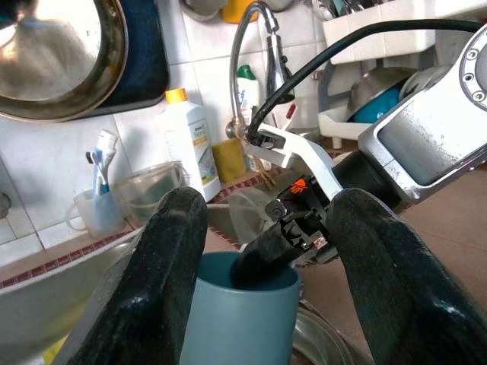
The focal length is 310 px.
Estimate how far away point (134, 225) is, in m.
0.56
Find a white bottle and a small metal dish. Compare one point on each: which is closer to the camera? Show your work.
White bottle: pixel (186, 134), depth: about 57.0 cm
Small metal dish: pixel (63, 49), depth: about 45.0 cm
Comparison: 45.0 < 57.0
Answer: small metal dish
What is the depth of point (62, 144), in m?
0.54
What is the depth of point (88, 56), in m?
0.46
